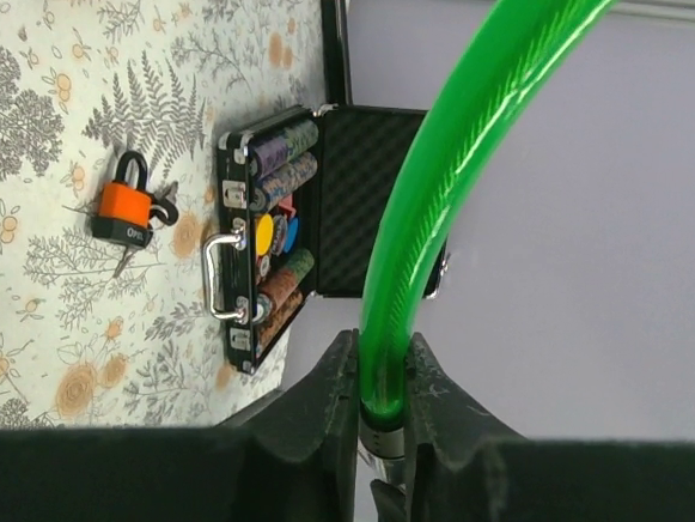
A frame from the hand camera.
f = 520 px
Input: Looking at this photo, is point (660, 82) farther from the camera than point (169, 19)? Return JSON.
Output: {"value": true}
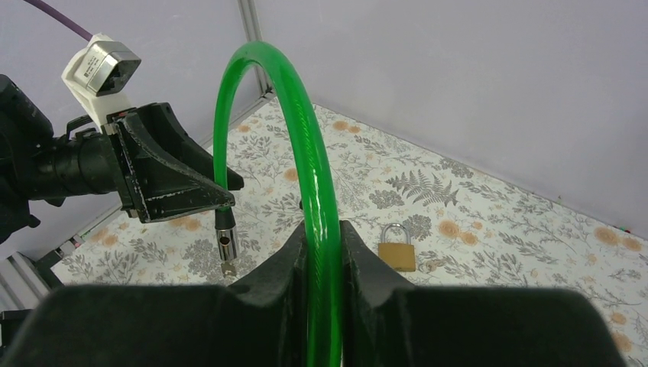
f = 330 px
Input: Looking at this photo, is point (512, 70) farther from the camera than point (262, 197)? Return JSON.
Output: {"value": false}
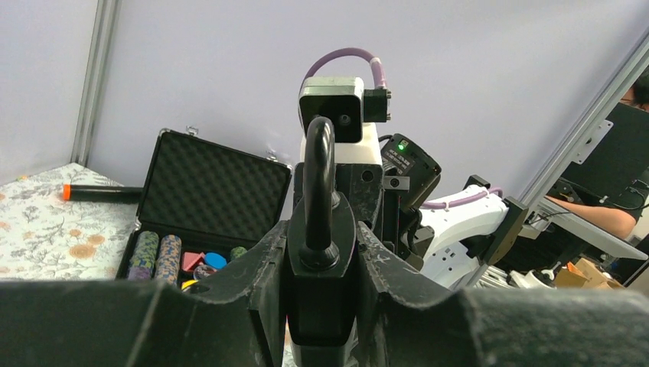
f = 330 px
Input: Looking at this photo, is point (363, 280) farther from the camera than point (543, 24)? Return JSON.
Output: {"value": false}
